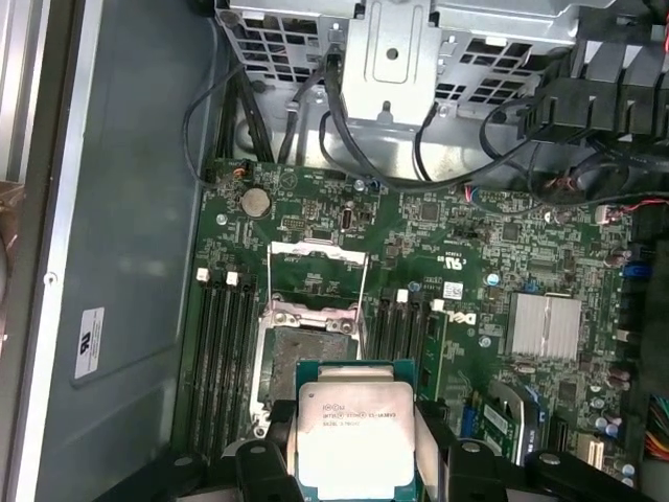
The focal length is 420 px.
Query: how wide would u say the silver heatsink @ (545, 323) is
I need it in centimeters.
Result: 4.6 centimeters.
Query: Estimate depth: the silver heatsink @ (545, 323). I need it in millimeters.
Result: 278 millimeters.
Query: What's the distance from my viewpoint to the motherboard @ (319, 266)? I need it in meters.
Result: 0.293 meters.
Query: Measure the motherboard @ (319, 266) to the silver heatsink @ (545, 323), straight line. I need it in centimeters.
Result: 15.8 centimeters.
